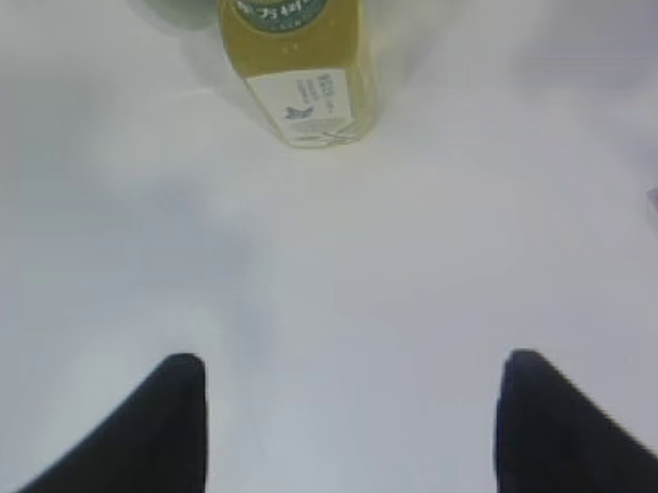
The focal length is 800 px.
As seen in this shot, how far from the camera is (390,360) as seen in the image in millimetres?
440

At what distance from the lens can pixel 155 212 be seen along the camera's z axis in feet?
1.53

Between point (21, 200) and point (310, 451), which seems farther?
point (21, 200)

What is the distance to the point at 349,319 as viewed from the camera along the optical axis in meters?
0.45

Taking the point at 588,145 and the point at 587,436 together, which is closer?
the point at 587,436

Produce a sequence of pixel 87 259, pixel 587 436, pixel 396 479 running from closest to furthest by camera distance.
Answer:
1. pixel 587 436
2. pixel 396 479
3. pixel 87 259

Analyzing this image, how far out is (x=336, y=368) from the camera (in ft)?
1.45

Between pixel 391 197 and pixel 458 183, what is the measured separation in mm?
38

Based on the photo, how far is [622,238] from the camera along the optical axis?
43.5 centimetres

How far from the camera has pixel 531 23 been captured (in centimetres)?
45.8

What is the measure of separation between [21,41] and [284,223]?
0.668 feet

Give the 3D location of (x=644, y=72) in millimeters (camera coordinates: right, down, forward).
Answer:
(177, -98, 447)

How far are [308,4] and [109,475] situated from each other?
24.8cm

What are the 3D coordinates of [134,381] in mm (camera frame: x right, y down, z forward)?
(-108, 75, 455)

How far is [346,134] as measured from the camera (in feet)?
1.44

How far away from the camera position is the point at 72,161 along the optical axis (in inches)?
18.83

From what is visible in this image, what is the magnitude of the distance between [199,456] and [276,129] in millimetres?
326

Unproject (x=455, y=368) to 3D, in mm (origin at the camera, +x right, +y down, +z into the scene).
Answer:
(68, 65, 436)

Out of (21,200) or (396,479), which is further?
(21,200)

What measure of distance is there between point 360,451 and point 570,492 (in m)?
0.36

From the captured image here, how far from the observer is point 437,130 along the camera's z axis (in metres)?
0.46

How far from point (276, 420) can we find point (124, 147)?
0.18 m

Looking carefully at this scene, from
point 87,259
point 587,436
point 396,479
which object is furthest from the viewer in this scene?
point 87,259
